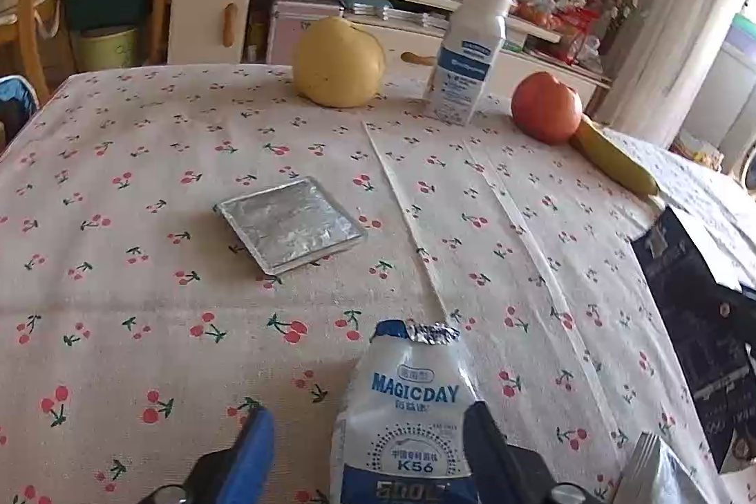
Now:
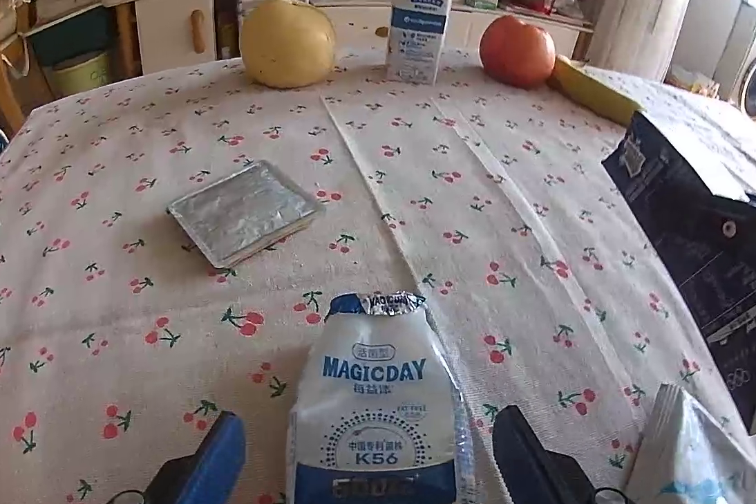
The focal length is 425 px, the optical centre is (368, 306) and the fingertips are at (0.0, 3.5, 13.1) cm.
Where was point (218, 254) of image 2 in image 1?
[268, 261]
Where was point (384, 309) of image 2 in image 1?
[426, 337]
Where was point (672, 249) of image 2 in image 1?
[677, 319]
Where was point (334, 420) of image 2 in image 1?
[380, 430]
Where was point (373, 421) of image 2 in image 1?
[413, 434]
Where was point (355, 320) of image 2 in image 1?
[401, 344]
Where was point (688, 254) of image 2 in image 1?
[689, 324]
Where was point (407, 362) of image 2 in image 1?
[443, 386]
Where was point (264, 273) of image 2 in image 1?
[308, 286]
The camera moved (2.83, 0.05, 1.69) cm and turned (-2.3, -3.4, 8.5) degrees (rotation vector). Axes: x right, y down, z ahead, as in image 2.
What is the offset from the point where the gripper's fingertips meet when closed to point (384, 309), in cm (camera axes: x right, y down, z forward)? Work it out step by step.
In image 1: (426, 337)
Lens distortion: small
Corrected for the turn = (426, 337) rotated by (2.3, 3.4, -8.5) degrees = (454, 309)
Parallax in x = 454 - 384 = 70 px
Pixels from centre = 454 - 368 = 86 px
Depth = (focal length × move right - pixels from centre × move ahead) / parallax = (425 × 2.83 - 86 × 1.69) / 70 = (1202.75 - 145.34) / 70 = 1057.41 / 70 = 15.1 cm
Right of the camera = (x - centre x) × depth / focal length = (384 - 368) × 15.1 / 425 = 0.6 cm
Down from the camera = (y - centre y) × depth / focal length = (309 - 306) × 15.1 / 425 = 0.1 cm
Offset = (right, down, depth) - fingertips = (0.6, 0.1, 15.1) - (0.0, 3.5, 13.1) = (0.6, -3.4, 2.0) cm
If I closed now, would that point be between the fingertips? no
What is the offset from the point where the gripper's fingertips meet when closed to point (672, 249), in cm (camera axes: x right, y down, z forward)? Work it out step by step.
In image 1: (677, 319)
Lens distortion: too large to triangulate
Estimated depth ≈ 12.9 cm
Right of the camera ≈ 11.5 cm
Down from the camera ≈ -2.2 cm
Offset = (right, down, depth) - fingertips = (11.5, -2.2, 12.9) - (0.0, 3.5, 13.1) = (11.5, -5.7, -0.2) cm
If I closed now, would that point be between the fingertips? no
